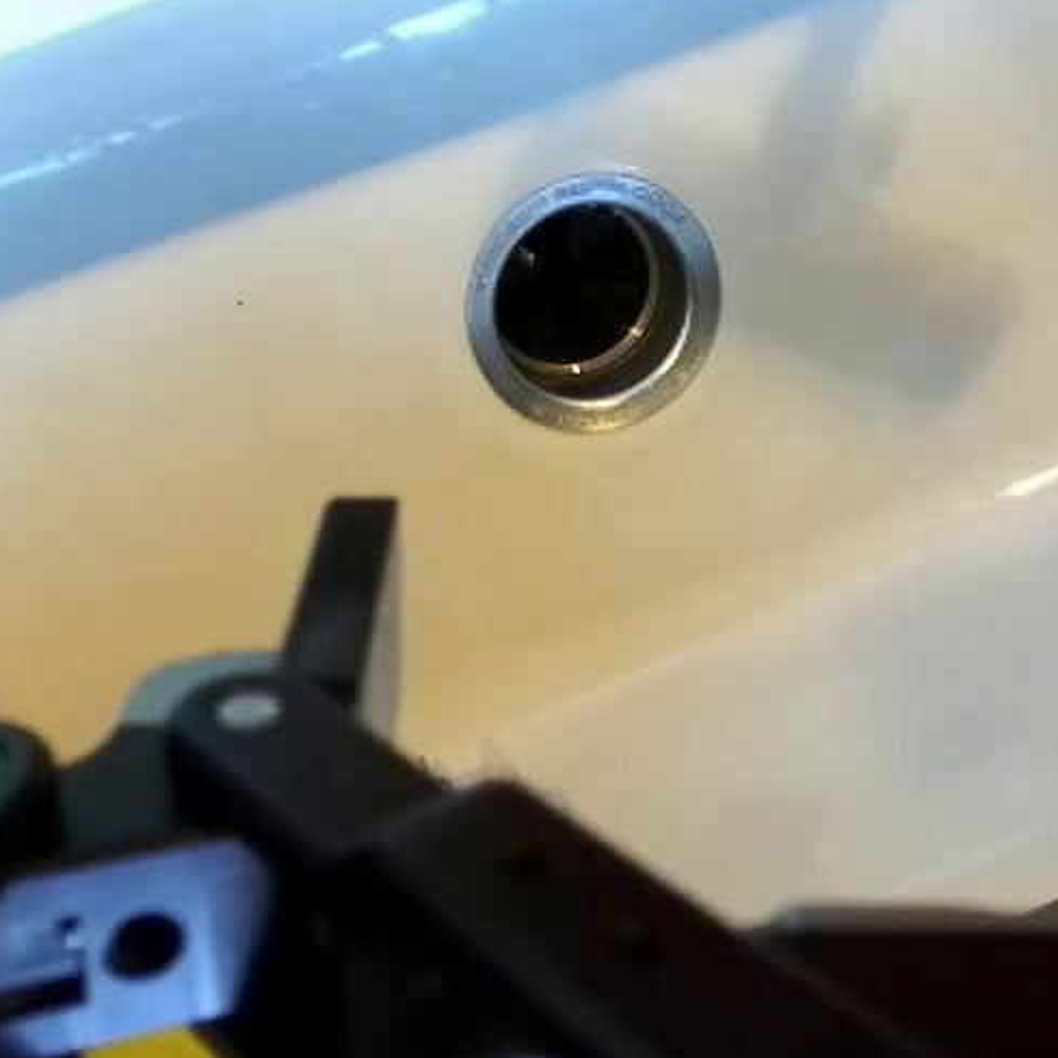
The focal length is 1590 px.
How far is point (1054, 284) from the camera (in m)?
0.727
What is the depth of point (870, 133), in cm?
68.8
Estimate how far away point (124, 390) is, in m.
0.643
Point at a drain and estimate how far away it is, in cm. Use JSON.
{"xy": [591, 301], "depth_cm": 69.5}
